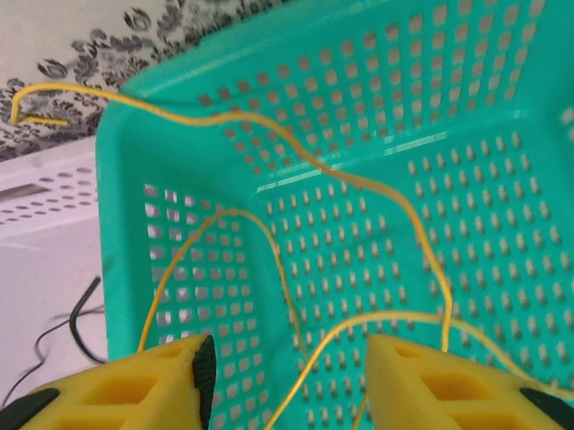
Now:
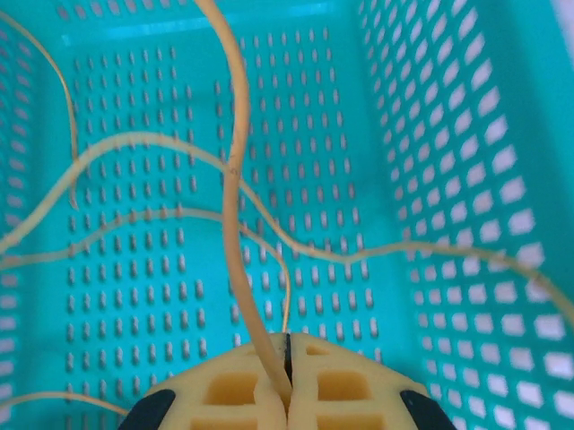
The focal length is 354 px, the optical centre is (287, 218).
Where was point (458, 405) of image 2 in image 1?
out of view
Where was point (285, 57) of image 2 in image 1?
[475, 172]
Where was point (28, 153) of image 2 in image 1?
[255, 306]
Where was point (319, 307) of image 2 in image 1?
out of view
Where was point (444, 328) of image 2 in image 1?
out of view
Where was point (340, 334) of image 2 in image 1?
out of view
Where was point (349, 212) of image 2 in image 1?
out of view
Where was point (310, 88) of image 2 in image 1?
[512, 203]
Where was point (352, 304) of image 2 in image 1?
out of view
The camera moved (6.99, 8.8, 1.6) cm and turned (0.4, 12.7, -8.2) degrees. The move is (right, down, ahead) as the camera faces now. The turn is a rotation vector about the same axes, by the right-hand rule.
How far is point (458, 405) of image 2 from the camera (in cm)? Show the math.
Match in image 1: out of view, so can't triangulate
Depth ≈ 14.6 cm
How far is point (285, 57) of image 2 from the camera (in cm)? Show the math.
Match in image 1: (475, 172)
Lens distortion: small
Without the rotation = (475, 172) rotated by (-0.4, -12.7, 8.2) degrees = (388, 198)
Disparity in y = 198 − 57 = 141 px
Pixels from centre = 198 − 218 = -20 px
Depth = (focal length × move down − pixels from centre × move ahead) ÷ disparity = (354 × 8.8 − (-20) × 1.6) ÷ 141 = (3115.2 − (-32)) ÷ 141 = 3147.2 ÷ 141 = 22.3 cm
